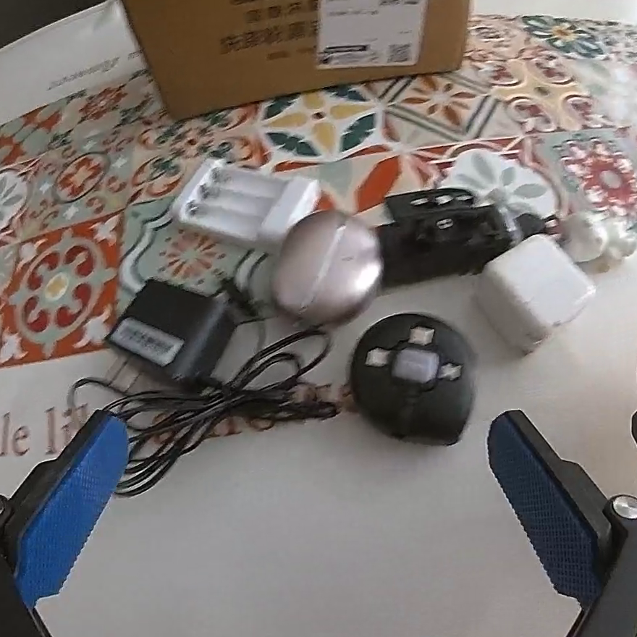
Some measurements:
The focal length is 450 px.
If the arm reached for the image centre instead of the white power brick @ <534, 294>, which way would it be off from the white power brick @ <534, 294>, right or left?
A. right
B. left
B. left
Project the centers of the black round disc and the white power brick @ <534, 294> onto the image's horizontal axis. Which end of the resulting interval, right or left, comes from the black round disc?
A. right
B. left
B. left
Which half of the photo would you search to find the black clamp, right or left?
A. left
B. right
B. right
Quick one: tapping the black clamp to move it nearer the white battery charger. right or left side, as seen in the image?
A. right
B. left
A. right
